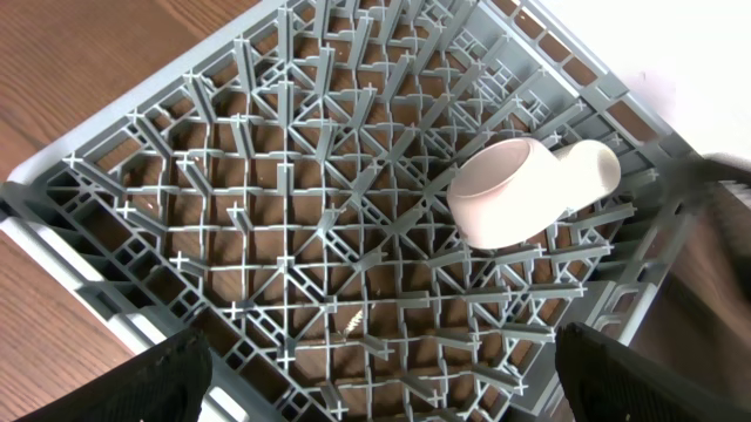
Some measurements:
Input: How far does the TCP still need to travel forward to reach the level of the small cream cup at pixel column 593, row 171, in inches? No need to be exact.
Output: That'd be 11 in.
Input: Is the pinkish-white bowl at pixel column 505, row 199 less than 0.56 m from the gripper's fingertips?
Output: Yes.
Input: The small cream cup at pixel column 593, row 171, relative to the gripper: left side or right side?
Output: That's right.
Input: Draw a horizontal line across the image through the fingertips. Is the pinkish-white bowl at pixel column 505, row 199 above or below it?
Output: In the image, the pinkish-white bowl at pixel column 505, row 199 is above the fingertips.
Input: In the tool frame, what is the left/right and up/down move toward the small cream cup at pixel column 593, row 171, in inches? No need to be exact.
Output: You'd move 8 in right and 2 in down.
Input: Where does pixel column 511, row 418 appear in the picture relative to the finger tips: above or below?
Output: Pixel column 511, row 418 appears below the finger tips in the picture.
